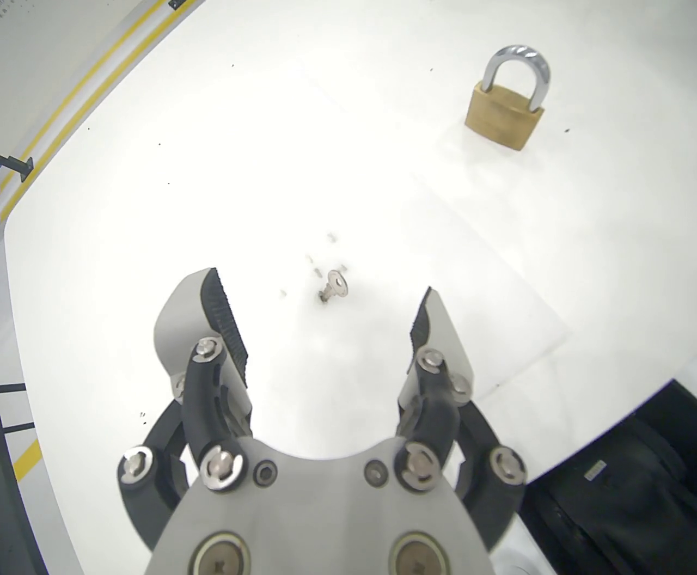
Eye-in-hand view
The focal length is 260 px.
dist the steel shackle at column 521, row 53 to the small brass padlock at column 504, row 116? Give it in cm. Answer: 4.1 centimetres
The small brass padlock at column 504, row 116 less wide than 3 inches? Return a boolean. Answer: True
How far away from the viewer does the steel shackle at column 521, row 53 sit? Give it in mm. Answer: 126 millimetres
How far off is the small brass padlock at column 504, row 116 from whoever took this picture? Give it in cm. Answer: 16.3 centimetres
